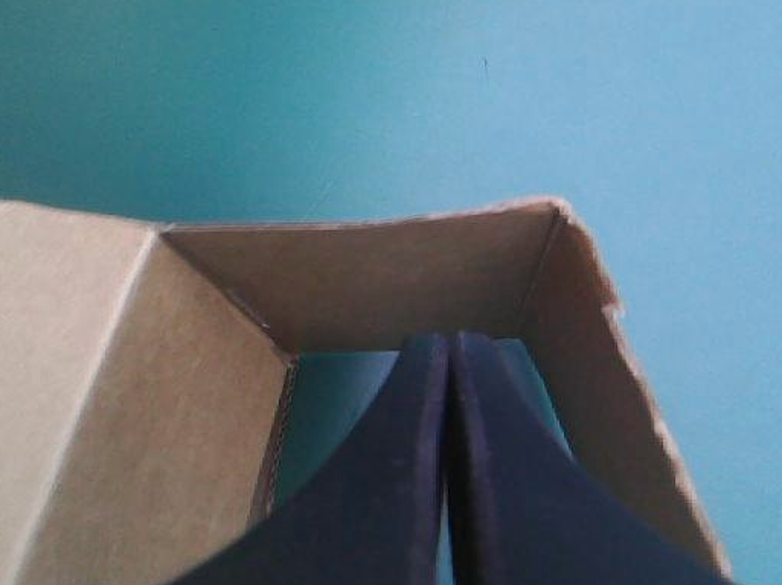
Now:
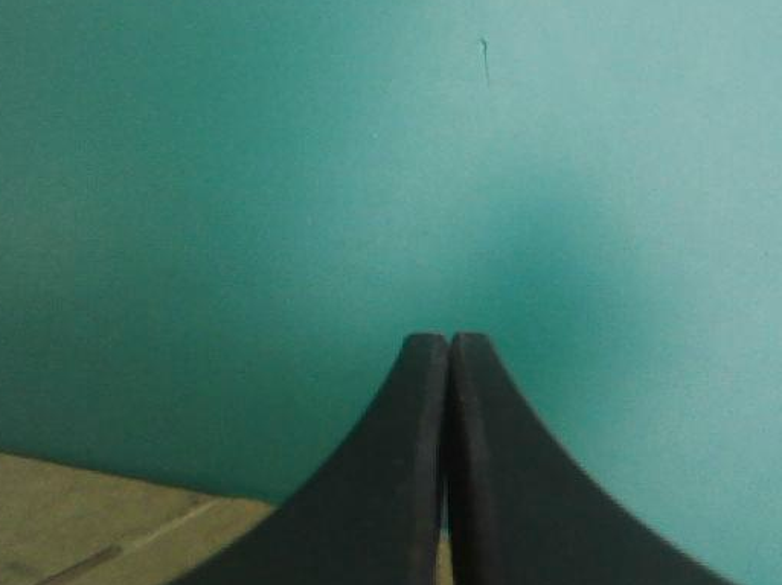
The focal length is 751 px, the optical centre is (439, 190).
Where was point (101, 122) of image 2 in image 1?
[231, 98]
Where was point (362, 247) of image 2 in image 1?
[406, 179]
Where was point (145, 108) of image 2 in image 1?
[262, 90]
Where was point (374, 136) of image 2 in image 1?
[416, 110]
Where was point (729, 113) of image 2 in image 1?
[637, 102]
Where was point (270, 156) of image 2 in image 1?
[346, 121]
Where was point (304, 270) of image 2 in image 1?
[366, 194]
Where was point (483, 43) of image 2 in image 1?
[487, 57]
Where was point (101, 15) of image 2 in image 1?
[236, 32]
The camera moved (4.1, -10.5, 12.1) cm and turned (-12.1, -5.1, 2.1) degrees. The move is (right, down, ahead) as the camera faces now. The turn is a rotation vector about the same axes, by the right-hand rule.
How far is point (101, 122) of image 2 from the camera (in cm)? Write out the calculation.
Match in image 1: (231, 98)
Lens distortion: small
With the camera's turn undone = (231, 98) rotated by (12.1, 5.1, -2.1) degrees = (287, -59)
Disparity in x = 287 - 101 = 186 px
Pixels from centre = 287 - 439 = -152 px
Depth = (focal length × move right - pixels from centre × move ahead) / disparity = (751 × 4.1 - (-152) × 12.1) / 186 = (3079.1 - (-1839.2)) / 186 = 4918.3 / 186 = 26.4 cm
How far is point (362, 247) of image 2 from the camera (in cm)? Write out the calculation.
Match in image 1: (406, 179)
Lens distortion: small
With the camera's turn undone = (406, 179) rotated by (12.1, 5.1, -2.1) degrees = (470, 17)
Disparity in y = 17 - 247 = -230 px
Pixels from centre = 17 - 190 = -173 px
Depth = (focal length × move down - pixels from centre × move ahead) / disparity = (751 × (-10.5) - (-173) × 12.1) / (-230) = (-7885.5 - (-2093.3)) / (-230) = -5792.2 / (-230) = 25.2 cm
